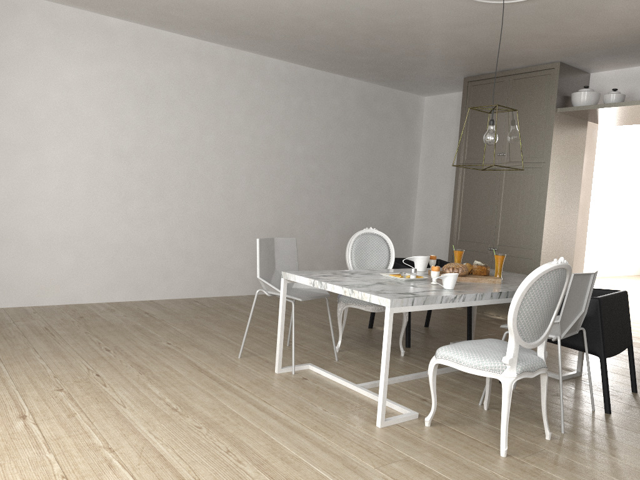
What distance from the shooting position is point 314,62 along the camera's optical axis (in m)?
5.54

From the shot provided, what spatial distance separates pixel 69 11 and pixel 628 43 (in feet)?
14.3

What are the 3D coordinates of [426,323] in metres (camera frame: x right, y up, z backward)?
(0.90, -0.70, -4.66)

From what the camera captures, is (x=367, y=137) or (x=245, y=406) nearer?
(x=245, y=406)

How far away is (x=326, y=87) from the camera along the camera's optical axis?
19.5ft

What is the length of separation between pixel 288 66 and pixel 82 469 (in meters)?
4.51

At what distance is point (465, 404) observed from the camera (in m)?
2.86

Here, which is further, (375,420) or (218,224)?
(218,224)

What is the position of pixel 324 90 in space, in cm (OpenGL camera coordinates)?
(5, 159, -592)

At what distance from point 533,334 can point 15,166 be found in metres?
3.86

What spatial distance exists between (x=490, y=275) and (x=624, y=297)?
789 mm

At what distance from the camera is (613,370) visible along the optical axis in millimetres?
3729

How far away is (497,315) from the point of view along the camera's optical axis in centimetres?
541

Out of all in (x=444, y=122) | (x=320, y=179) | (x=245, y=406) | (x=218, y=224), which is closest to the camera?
(x=245, y=406)

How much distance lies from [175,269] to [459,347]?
3273mm

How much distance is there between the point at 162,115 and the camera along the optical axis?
16.0 feet

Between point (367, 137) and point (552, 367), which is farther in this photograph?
point (367, 137)

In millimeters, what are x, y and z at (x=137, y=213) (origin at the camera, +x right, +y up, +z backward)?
(-1594, 232, -4833)

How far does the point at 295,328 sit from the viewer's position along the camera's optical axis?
14.1 ft

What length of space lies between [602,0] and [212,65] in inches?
127

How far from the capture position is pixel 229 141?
17.4 ft

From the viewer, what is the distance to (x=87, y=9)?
4.40 meters

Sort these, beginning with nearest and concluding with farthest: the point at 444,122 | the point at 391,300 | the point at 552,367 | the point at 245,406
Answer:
the point at 391,300
the point at 245,406
the point at 552,367
the point at 444,122
